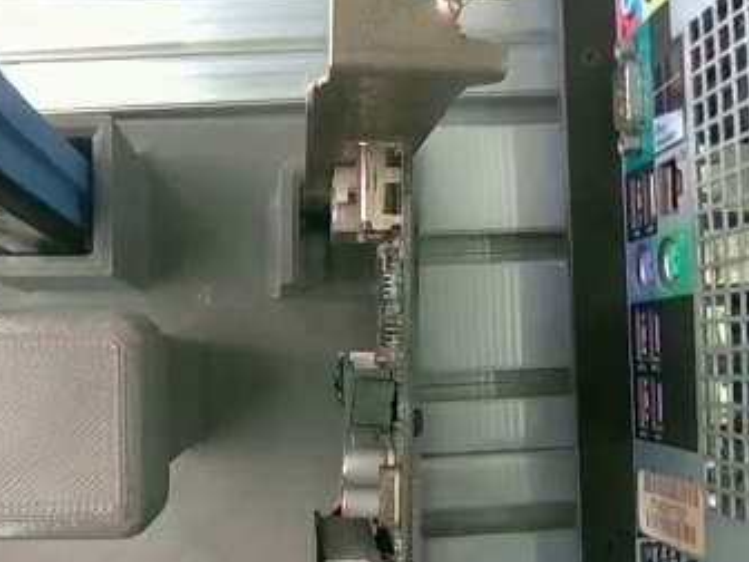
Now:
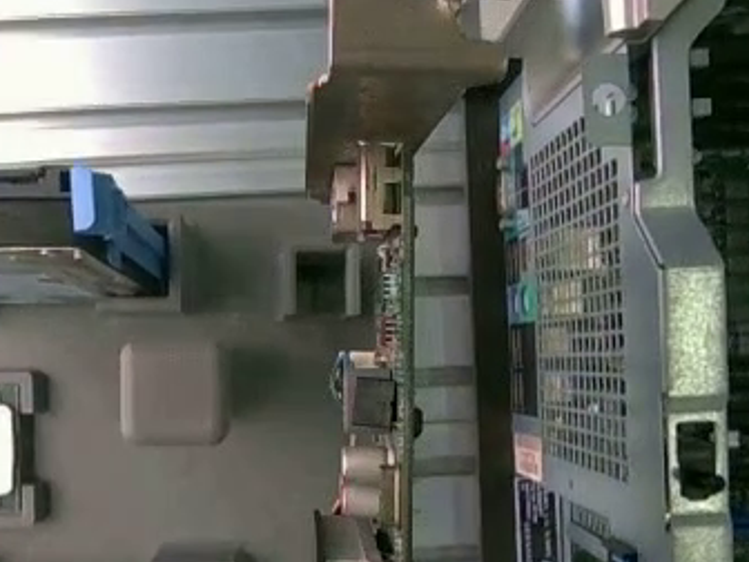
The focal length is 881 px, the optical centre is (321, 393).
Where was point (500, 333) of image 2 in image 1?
[614, 317]
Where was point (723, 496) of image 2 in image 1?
out of view
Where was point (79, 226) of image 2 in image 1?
out of view
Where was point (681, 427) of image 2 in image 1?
out of view
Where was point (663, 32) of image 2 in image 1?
out of view
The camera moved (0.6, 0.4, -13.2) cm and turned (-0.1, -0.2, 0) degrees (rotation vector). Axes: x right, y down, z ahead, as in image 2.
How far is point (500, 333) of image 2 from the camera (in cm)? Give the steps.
Match in image 1: (614, 317)
Lens distortion: small
With the camera's turn undone = (614, 317) rotated by (0.1, 0.2, 0) degrees = (617, 315)
Shift in x = 617 - 500 = 117 px
Pixels from centre = 617 - 321 = 296 px
Depth = (focal length × move right - pixels from centre × move ahead) / shift = (881 × 0.6 - 296 × (-13.2)) / 117 = (528.6 - (-3907.2)) / 117 = 4435.8 / 117 = 37.9 cm
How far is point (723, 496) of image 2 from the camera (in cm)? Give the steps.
Match in image 1: out of view, so can't triangulate
Depth by eye ≈ 22.4 cm
